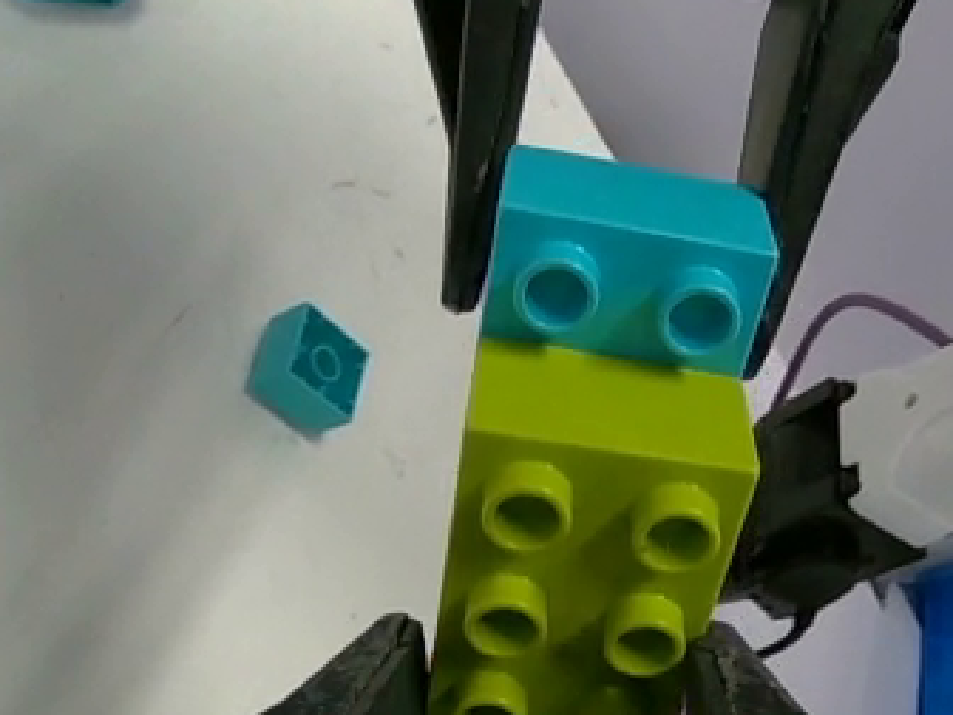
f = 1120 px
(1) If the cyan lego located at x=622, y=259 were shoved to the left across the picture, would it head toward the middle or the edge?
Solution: the middle
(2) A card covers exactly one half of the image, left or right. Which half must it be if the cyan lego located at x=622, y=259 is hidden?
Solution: right
